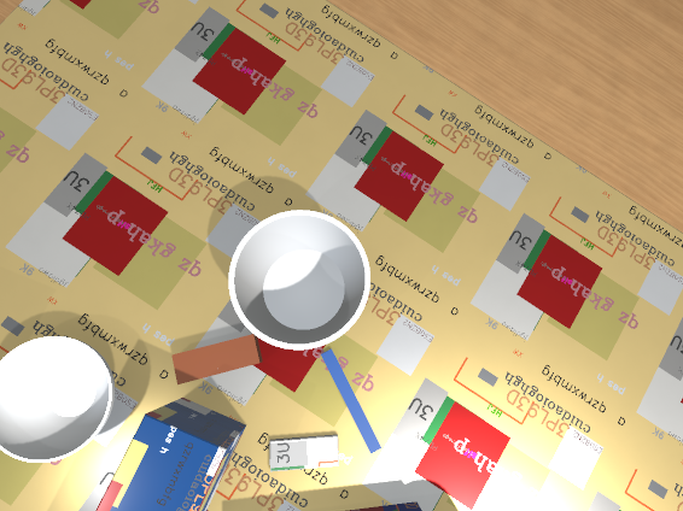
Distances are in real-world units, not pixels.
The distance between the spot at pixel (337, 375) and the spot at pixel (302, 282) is 8.3 cm.
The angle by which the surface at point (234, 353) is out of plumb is 90°.
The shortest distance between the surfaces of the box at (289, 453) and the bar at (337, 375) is 1.7 cm.
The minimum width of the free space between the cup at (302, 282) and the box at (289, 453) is 8.0 cm.
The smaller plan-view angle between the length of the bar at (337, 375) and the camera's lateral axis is 63°.
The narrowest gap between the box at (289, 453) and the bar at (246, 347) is 6.2 cm.
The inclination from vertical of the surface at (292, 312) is 90°.
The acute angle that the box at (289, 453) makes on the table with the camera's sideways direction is 2°.
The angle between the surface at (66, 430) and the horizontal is 44°.
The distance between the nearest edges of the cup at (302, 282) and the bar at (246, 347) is 1.2 cm.
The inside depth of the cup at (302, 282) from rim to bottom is 8.3 cm.
